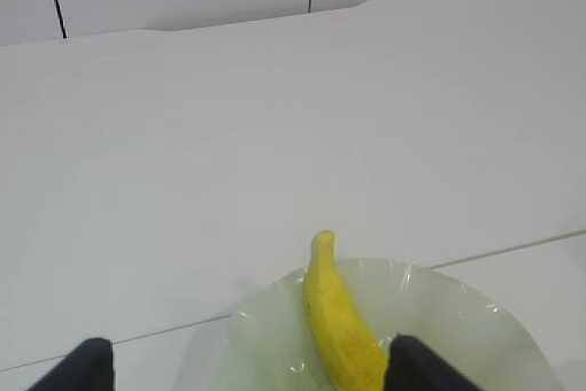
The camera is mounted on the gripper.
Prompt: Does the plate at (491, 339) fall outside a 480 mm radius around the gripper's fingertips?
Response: no

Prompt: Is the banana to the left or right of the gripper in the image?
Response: right

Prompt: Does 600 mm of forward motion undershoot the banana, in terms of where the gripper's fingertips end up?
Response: no

